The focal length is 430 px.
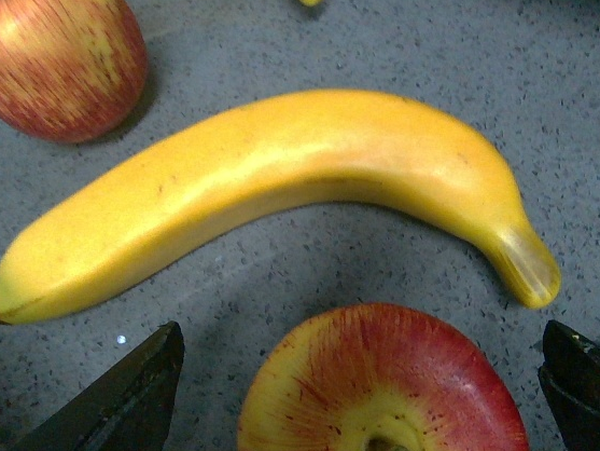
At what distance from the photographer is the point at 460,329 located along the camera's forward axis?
146 millimetres

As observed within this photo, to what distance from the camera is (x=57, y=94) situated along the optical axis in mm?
156

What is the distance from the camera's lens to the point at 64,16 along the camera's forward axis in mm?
146

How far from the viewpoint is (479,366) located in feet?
0.272

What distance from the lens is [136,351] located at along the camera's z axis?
86 mm

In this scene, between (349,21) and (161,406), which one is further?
(349,21)

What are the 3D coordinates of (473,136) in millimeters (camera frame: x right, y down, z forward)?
(58, -29, 141)

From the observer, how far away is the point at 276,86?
0.650ft

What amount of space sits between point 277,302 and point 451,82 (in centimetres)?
12.1

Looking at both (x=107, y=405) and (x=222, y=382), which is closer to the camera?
(x=107, y=405)

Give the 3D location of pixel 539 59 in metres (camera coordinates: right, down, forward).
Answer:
(0.106, -0.073, 0.186)

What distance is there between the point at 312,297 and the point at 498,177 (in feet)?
0.247

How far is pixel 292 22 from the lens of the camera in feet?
0.697

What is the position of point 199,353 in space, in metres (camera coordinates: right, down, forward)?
(-0.036, 0.046, 0.155)

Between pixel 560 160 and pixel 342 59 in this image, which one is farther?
pixel 342 59

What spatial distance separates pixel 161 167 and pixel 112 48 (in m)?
0.053

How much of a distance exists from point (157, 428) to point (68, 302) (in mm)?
79

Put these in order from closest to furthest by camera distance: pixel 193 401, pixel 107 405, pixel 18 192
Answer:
pixel 107 405 → pixel 193 401 → pixel 18 192

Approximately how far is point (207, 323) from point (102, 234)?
0.048m

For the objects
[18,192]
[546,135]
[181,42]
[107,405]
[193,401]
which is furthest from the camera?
[181,42]

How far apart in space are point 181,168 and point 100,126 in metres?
0.058

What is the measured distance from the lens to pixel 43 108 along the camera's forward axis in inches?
6.28

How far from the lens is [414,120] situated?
141 mm
